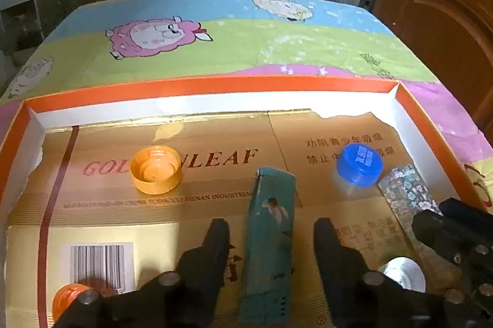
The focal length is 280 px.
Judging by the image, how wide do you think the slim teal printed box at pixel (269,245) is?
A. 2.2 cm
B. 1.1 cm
A
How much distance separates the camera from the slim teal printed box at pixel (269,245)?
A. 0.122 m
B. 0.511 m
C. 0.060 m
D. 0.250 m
A
